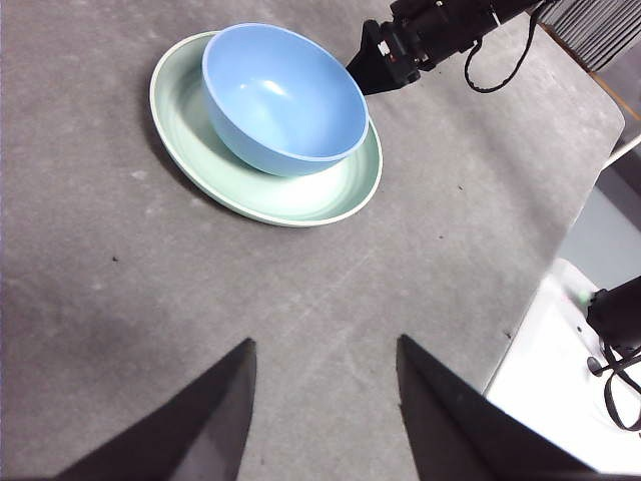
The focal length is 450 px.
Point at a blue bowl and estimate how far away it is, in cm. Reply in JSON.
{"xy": [287, 109], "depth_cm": 41.4}
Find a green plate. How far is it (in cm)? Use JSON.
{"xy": [324, 197], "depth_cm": 39.0}
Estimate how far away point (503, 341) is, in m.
0.409
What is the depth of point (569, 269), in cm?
50.4
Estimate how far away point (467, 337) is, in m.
0.393
